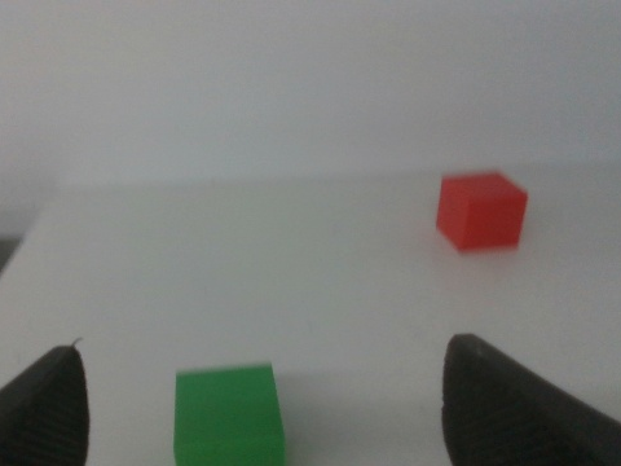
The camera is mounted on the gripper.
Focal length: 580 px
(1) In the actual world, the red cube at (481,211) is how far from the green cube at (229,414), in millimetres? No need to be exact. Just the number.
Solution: 294
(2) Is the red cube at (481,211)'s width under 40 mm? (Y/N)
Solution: N
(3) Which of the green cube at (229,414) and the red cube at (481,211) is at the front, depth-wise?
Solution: green cube
